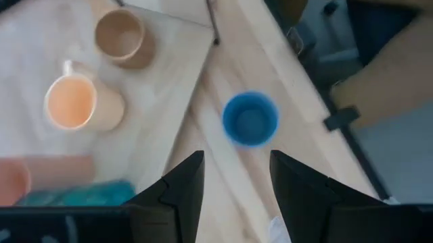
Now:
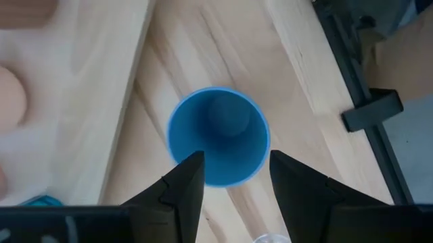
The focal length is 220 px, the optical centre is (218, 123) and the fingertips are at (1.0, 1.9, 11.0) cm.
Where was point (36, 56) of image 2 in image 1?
[135, 86]
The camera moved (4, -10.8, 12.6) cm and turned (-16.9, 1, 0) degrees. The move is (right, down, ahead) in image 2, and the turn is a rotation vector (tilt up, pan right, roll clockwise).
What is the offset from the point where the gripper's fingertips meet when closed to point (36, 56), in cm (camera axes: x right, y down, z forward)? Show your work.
In image 1: (135, 86)
Lens distortion: small
With the camera's turn undone = (135, 86) rotated by (16.9, -1, 0) degrees = (122, 13)
Disparity in x = 122 - 36 = 86 px
Pixels from centre = 122 - 218 = -96 px
Depth = (focal length * move right - pixels from centre * move ahead) / disparity = (220 * 4 - (-96) * 12.6) / 86 = (880 - (-1209.6)) / 86 = 2089.6 / 86 = 24.3 cm
Right of the camera ≈ -20.3 cm
Down from the camera ≈ -7.6 cm
From the fingertips = (right, down, depth) - fingertips = (-20.3, -7.6, 24.3) - (1.0, 1.9, 11.0) = (-21.3, -9.5, 13.3) cm
If I closed now, would that point be between the fingertips? no
